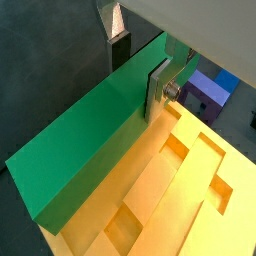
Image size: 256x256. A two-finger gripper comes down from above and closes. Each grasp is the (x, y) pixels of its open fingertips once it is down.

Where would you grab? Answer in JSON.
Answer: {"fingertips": [[133, 170], [168, 208]]}

